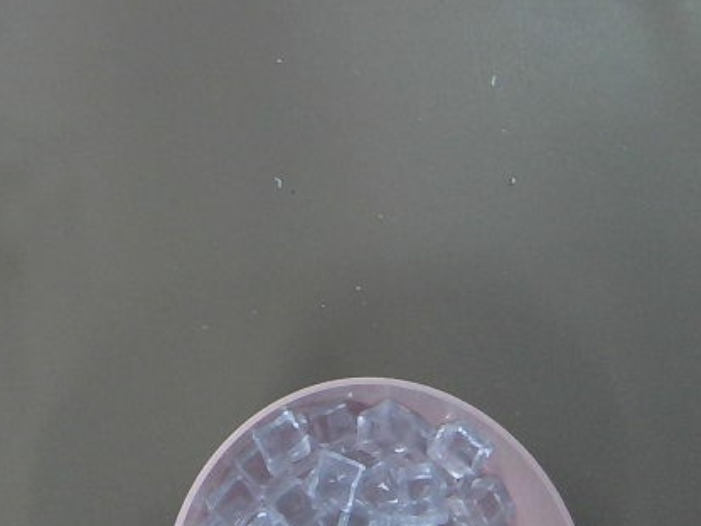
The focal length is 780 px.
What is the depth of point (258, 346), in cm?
47.7
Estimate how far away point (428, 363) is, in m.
0.479
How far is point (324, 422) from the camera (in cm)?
39.7
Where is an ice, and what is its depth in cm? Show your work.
Pixel: (460, 450)
Edges: (437, 430), (481, 467)
Size in the image = √((481 - 437)² + (467 - 430)²) = 57 px
True size ≈ 2.8 cm
Depth = focal length · true size / size in the image = 780 · 2.8 / 57 = 38.3 cm
